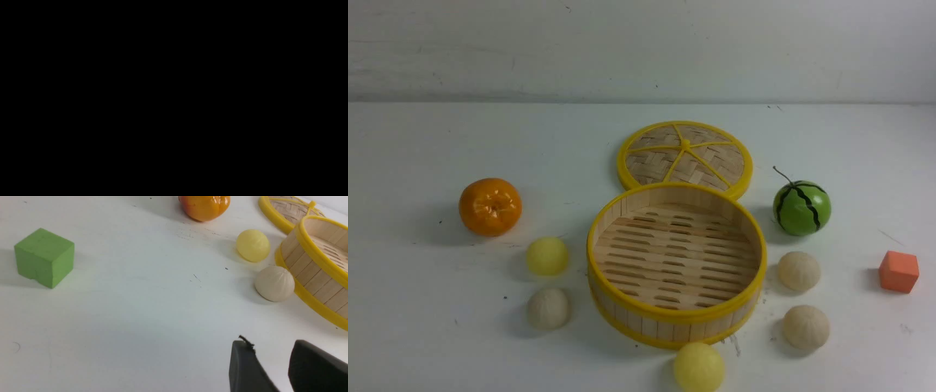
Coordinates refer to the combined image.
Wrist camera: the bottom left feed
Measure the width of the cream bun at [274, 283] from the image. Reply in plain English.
Approximately 4.6 cm.
